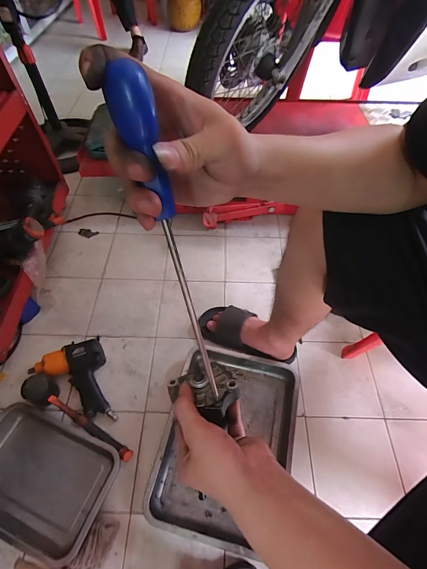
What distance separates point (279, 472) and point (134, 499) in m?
0.56

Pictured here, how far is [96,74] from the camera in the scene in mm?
162

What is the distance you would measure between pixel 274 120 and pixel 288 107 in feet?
0.37

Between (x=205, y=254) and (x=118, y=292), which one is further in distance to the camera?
(x=205, y=254)

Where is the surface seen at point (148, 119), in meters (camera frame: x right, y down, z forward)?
(-0.043, -0.109, 0.194)

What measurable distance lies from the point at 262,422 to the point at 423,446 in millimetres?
393

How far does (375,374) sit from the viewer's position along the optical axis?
81.6 centimetres

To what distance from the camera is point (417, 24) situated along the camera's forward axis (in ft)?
2.37

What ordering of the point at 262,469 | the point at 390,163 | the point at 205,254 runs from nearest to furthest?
the point at 262,469
the point at 390,163
the point at 205,254

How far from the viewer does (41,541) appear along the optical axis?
1.938 ft

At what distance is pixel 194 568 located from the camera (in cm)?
59.5

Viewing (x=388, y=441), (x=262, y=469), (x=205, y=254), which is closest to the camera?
(x=262, y=469)

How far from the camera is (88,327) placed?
88.0 centimetres

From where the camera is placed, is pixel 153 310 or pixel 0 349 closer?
pixel 0 349

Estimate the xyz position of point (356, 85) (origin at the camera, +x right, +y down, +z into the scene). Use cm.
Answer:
(79.8, -111.5, 165.1)

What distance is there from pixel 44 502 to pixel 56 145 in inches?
53.09

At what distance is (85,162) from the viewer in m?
1.02

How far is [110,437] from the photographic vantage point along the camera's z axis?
2.249ft

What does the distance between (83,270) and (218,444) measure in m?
0.87

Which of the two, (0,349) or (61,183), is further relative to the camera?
(61,183)

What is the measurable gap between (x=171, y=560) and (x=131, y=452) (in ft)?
0.72

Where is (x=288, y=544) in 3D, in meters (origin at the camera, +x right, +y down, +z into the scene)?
(0.053, 0.186, 0.211)

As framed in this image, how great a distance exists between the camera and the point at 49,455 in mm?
706
